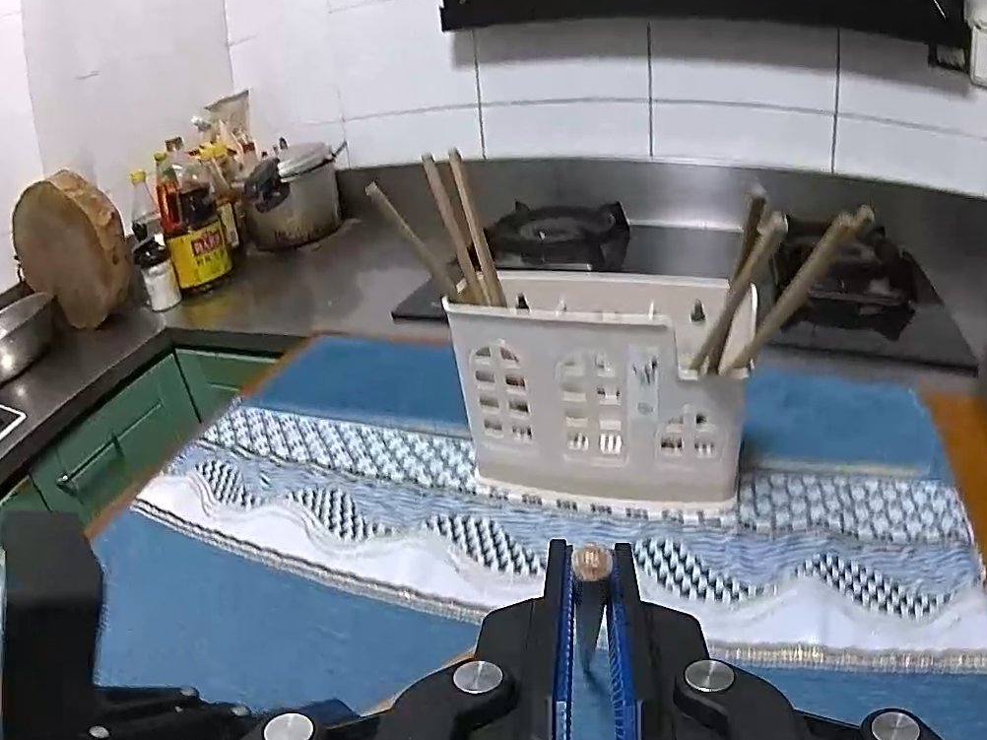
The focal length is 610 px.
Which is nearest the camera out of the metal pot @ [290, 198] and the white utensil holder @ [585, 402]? The nearer one is the white utensil holder.
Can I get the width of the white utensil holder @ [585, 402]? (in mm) My estimate is 185 mm.
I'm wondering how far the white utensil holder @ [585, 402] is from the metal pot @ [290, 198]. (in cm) It comes to 94.2 cm.
